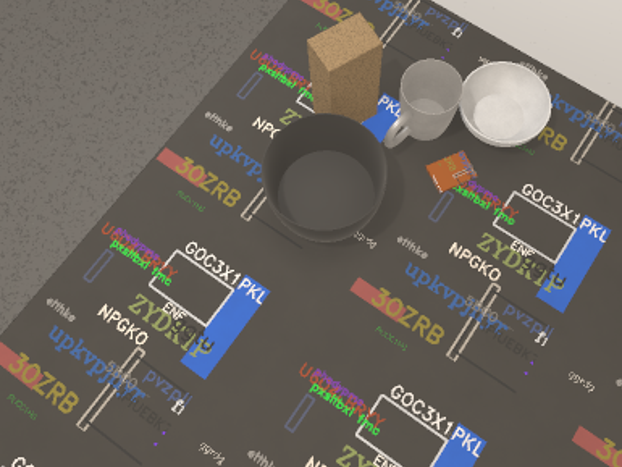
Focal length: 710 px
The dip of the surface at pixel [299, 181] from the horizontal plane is 0°.
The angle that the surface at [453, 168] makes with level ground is 0°.
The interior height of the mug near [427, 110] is 8 cm.
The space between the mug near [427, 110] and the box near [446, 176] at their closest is 3 cm.
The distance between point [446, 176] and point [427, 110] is 10 cm.
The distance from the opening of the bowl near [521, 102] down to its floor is 4 cm.
